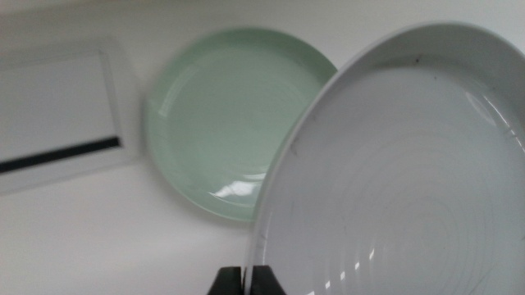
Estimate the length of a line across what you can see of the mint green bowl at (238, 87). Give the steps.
Physical span ≈ 18.3 cm
Edge pixels: (180, 193), (272, 31)
Apparent span = √((272 - 180)² + (193 - 31)²) = 186 px
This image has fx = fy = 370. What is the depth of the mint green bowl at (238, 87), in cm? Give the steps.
Depth = focal length × physical span / apparent span = 370 × 18.3 / 186 = 36.4 cm
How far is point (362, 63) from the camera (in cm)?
13.6
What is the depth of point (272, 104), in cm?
35.5
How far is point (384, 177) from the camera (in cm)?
14.3
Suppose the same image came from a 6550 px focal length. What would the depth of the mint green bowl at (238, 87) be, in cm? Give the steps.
Depth = focal length × physical span / apparent span = 6550 × 18.3 / 186 = 644.4 cm
